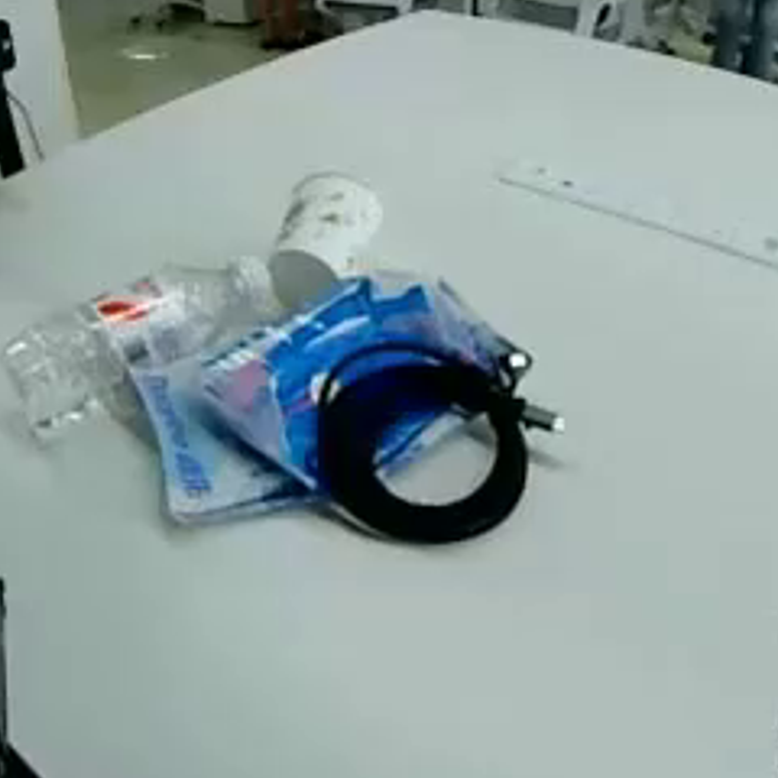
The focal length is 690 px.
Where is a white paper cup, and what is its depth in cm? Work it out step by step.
Pixel: (332, 218)
Opposite edges: (281, 299), (354, 180)
Size in the image = sqrt((354 - 281)^2 + (299 - 180)^2) = 140 px
Physical size ≈ 9.6 cm
Distance = focal length * physical size / size in the image = 690 * 9.6 / 140 = 47.3 cm
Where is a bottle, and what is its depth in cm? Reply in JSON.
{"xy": [72, 361], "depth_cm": 36.1}
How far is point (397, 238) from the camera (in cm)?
53.9
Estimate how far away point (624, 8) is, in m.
2.459
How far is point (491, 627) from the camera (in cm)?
27.2
